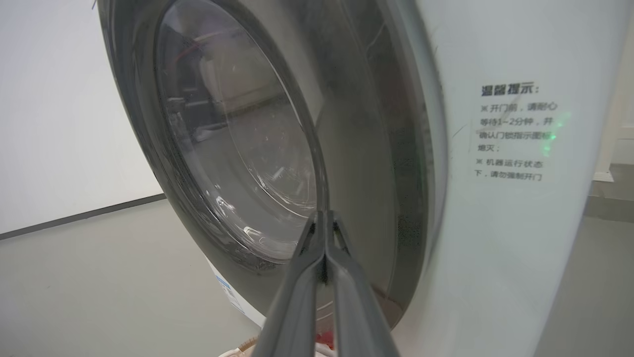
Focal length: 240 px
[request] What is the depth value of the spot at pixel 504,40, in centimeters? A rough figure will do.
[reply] 10 cm
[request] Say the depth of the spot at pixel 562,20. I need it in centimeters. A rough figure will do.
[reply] 9 cm
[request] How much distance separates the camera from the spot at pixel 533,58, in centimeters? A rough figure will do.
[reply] 10 cm
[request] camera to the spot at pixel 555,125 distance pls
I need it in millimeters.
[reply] 100 mm
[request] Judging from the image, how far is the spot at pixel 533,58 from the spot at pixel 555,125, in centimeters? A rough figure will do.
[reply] 3 cm
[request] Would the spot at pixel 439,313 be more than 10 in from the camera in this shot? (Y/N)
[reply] N
